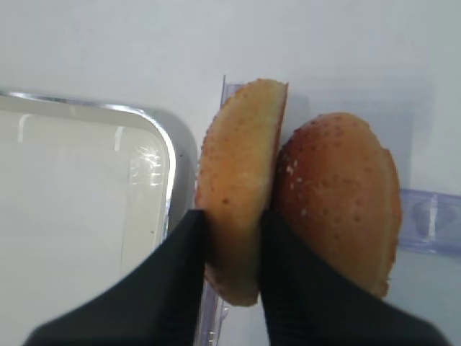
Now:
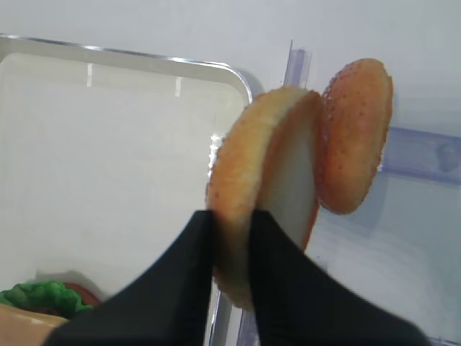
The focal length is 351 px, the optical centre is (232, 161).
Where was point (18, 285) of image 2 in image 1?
out of view
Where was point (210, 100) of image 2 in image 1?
[121, 151]
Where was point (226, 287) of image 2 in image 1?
on the gripper
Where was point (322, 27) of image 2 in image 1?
[263, 53]
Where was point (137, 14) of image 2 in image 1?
[11, 34]
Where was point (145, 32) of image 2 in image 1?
[23, 60]
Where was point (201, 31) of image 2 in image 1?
[102, 58]
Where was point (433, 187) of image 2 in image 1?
[411, 255]
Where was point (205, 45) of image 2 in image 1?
[110, 76]
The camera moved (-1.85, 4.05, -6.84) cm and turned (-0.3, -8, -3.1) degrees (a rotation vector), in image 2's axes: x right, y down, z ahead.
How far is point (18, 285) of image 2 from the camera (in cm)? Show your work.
Match in image 1: out of view, so can't triangulate
Depth by eye ≈ 30.7 cm
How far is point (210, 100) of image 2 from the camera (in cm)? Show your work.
Match in image 1: (121, 151)
Lens distortion: small
Without the rotation = (121, 151) rotated by (0.3, 8, 3.1) degrees = (174, 145)
Parallax in y = 145 − 100 = 45 px
Pixels from centre = 145 − 161 = -16 px
Depth = (focal length × move down − pixels from centre × move ahead) ÷ parallax = (351 × 4.05 − (-16) × (-6.84)) ÷ 45 = (1421.55 − 109.44) ÷ 45 = 1312.11 ÷ 45 = 29.2 cm
